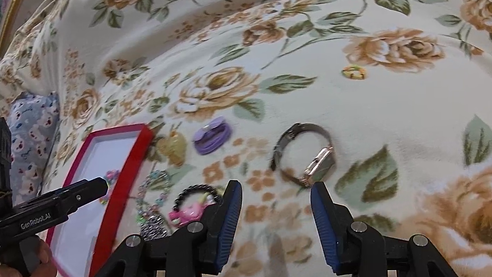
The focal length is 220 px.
<question>Check the length of the purple hair clip at (214, 134).</question>
<answer>about 0.050 meters</answer>
